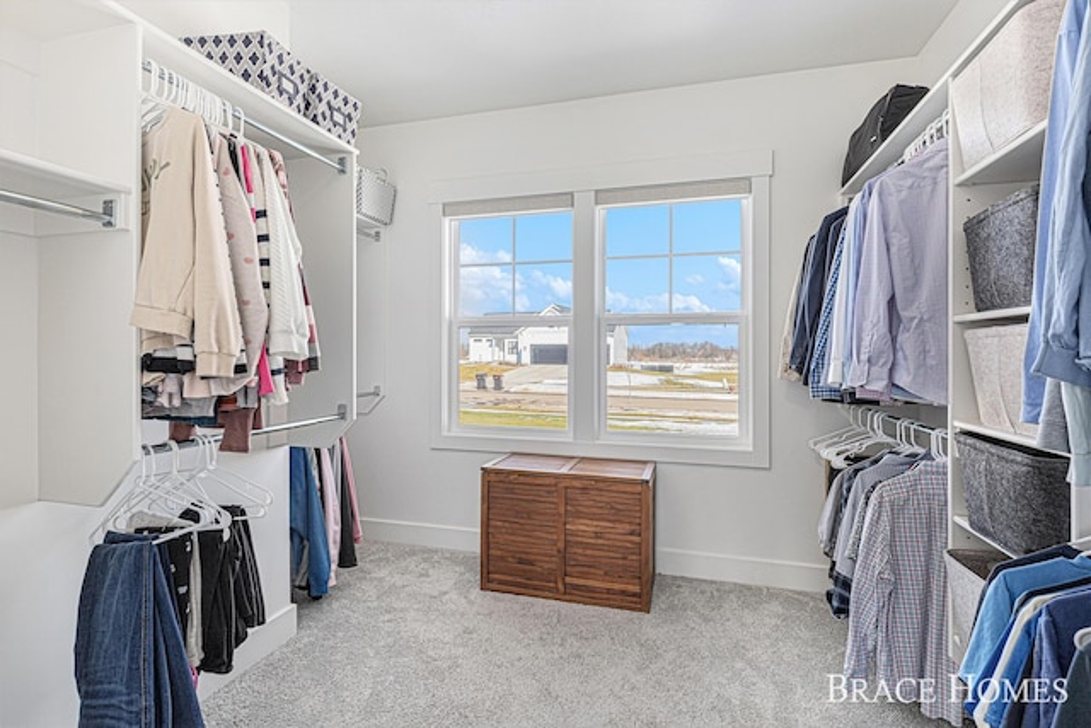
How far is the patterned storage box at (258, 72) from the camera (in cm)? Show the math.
Edge pixels: (181, 38), (305, 112)
Real size ≈ 44.6 cm
Apparent size = √((305 - 181)² + (112 - 38)²) = 144 px
Focal length ≈ 570 px
Distance from the camera = focal length · real size / apparent size = 570 · 44.6 / 144 = 176.5 cm
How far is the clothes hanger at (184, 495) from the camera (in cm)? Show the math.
Edge pixels: (171, 441), (171, 538)
Real size ≈ 26.2 cm
Apparent size = 538 - 441 = 97 px
Distance from the camera = focal length · real size / apparent size = 570 · 26.2 / 97 = 154.0 cm
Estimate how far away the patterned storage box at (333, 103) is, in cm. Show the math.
Edge pixels: (308, 69), (353, 145)
Real size ≈ 31.1 cm
Apparent size = √((353 - 308)² + (145 - 69)²) = 88 px
Distance from the camera = focal length · real size / apparent size = 570 · 31.1 / 88 = 201.4 cm
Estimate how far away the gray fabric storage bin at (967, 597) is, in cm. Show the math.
Edge pixels: (994, 550), (950, 657)
Real size ≈ 29.7 cm
Apparent size = √((994 - 950)² + (657 - 550)²) = 116 px
Distance from the camera = focal length · real size / apparent size = 570 · 29.7 / 116 = 145.9 cm
